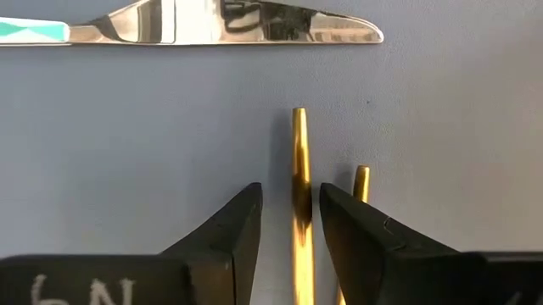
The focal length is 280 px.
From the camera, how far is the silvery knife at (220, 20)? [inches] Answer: 3.4 in
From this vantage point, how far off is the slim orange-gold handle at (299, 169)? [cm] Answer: 9.4 cm
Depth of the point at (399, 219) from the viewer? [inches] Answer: 4.0 in
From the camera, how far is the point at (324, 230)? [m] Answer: 0.100 m
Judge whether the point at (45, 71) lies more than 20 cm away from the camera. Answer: No
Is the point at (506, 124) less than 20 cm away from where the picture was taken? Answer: Yes
